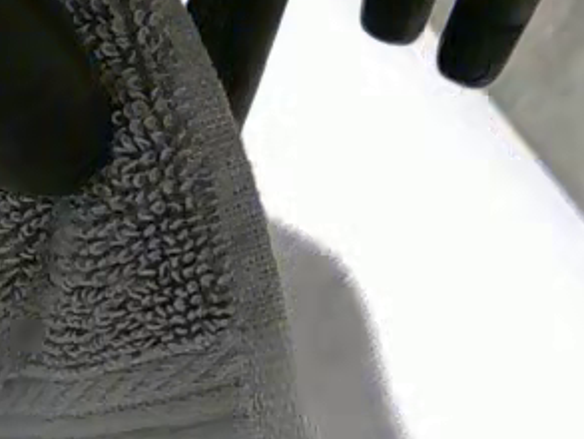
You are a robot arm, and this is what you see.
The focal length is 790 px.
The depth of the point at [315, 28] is 0.588 m.
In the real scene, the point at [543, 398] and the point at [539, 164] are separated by 0.269 m, point to point.
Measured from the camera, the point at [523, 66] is 0.712 m away.
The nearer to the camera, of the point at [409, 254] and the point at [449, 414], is the point at [449, 414].
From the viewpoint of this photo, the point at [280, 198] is 0.439 m away.
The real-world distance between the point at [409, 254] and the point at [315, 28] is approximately 0.196 m.
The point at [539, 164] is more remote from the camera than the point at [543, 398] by 0.216 m.
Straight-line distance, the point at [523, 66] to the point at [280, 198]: 0.359 m.
